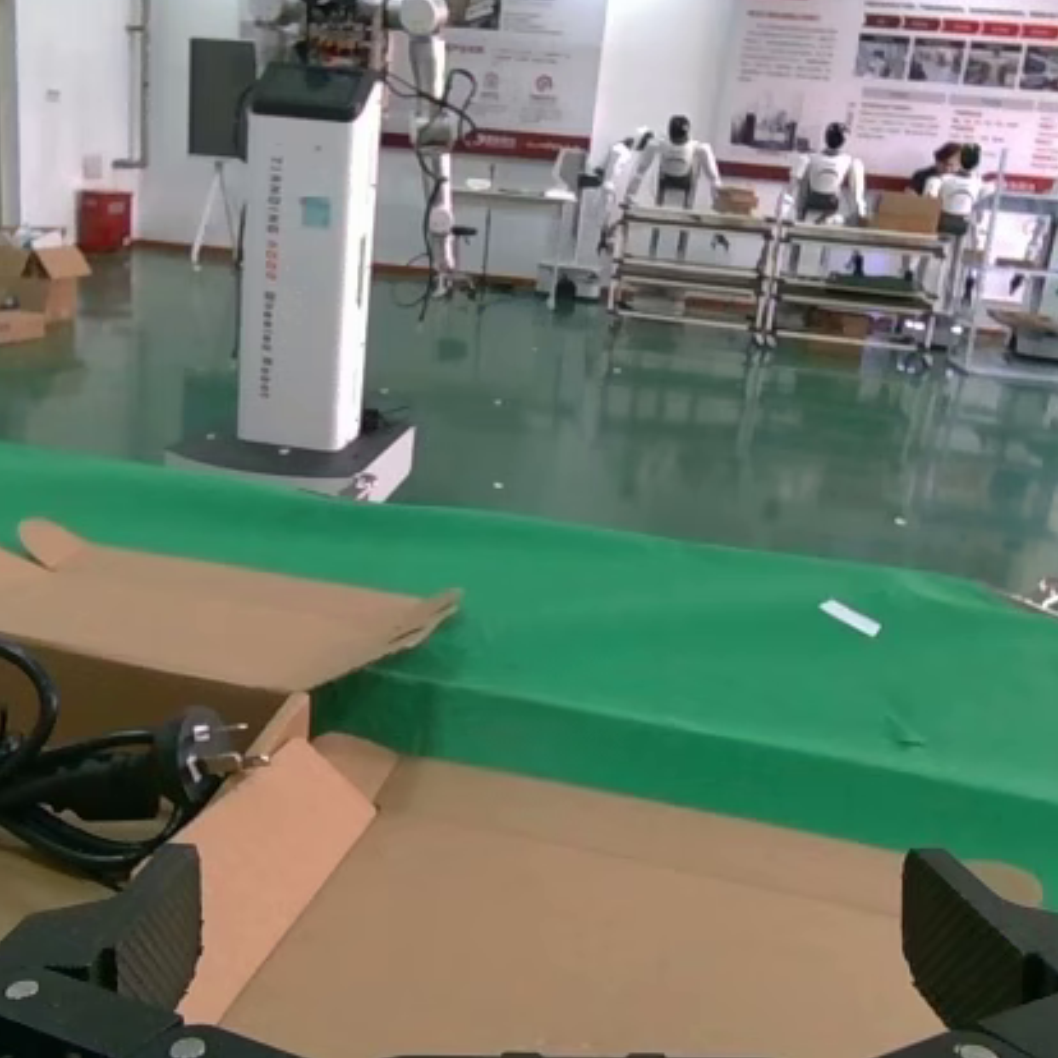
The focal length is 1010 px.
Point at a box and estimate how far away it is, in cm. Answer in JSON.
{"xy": [905, 213], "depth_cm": 556.0}
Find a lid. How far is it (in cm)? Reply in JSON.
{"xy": [195, 617], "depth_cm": 55.7}
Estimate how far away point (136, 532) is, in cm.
74.0
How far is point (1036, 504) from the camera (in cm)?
353.5
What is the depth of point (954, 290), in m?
5.624
